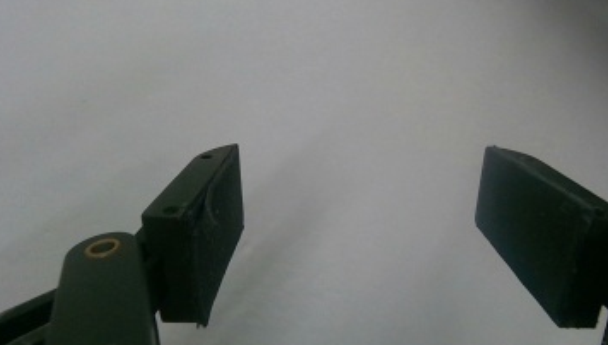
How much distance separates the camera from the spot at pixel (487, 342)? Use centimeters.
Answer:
15.9
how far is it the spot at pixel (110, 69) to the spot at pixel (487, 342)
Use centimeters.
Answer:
21.1
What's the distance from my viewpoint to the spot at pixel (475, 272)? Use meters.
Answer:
0.172
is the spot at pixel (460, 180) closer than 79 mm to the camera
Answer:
no
